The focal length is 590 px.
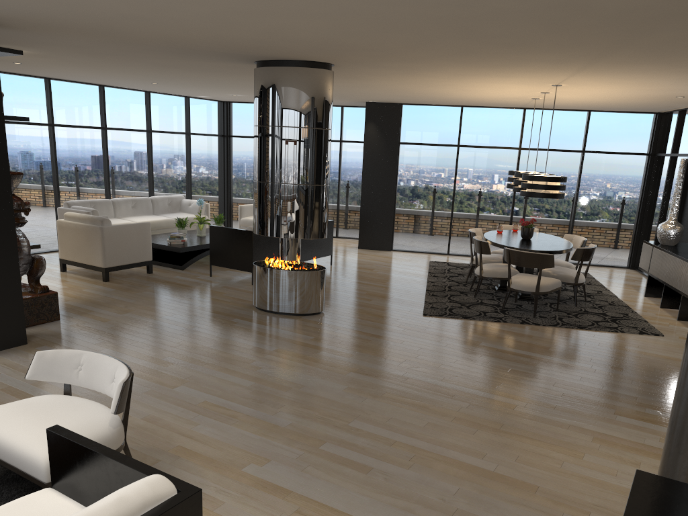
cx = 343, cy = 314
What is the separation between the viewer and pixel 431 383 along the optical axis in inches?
198

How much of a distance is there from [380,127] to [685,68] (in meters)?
6.21

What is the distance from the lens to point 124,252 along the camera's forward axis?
8159 millimetres

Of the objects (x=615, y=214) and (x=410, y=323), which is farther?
(x=615, y=214)

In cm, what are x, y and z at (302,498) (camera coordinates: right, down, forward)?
(-23, 102, 329)

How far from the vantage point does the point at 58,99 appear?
31.3ft

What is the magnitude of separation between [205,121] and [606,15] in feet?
32.9

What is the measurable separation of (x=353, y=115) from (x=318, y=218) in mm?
6475

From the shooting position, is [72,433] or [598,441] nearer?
[72,433]

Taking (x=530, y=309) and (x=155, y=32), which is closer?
(x=155, y=32)

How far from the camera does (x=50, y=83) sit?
932cm

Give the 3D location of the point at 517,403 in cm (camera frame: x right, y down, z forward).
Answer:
(137, 70, 471)

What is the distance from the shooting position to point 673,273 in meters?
7.68

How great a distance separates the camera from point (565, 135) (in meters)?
10.6

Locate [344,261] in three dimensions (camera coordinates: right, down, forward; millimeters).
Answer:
(6, -938, 10341)

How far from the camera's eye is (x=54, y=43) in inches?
227

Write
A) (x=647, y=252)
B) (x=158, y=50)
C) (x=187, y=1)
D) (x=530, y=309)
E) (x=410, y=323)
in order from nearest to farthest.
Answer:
(x=187, y=1)
(x=158, y=50)
(x=410, y=323)
(x=530, y=309)
(x=647, y=252)

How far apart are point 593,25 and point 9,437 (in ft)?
13.9

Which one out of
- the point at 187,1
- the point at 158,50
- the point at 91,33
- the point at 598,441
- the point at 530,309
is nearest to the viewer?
the point at 187,1

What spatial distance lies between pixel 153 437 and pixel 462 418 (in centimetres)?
219

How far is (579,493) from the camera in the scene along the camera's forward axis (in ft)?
11.4

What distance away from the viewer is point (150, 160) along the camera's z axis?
36.9 feet

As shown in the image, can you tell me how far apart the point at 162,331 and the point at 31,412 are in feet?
9.62
